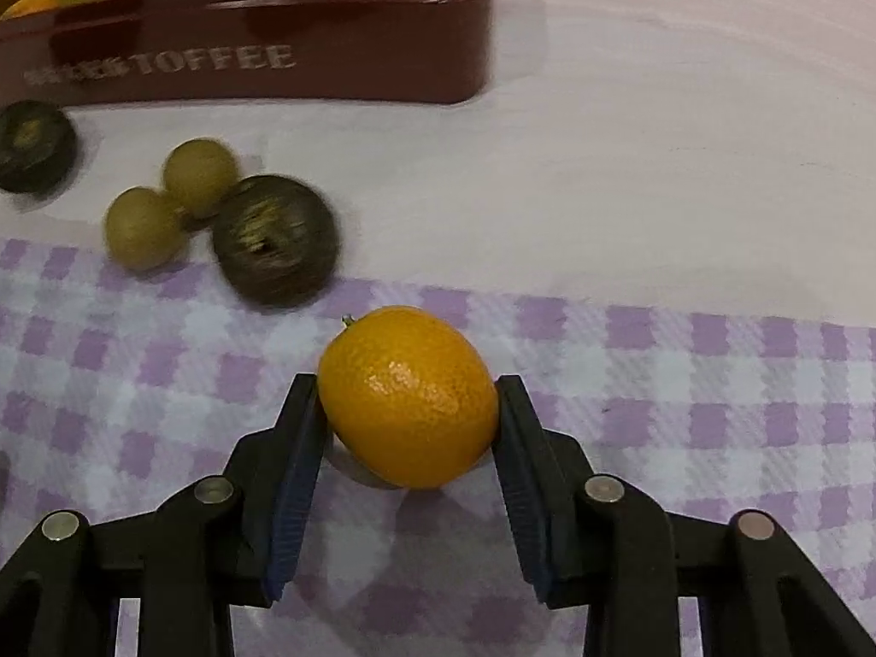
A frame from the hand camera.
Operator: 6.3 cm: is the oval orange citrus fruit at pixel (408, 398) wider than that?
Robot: No
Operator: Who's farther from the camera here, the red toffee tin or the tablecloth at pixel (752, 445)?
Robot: The red toffee tin
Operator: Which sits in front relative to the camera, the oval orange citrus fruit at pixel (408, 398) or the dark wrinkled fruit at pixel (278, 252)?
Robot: The oval orange citrus fruit
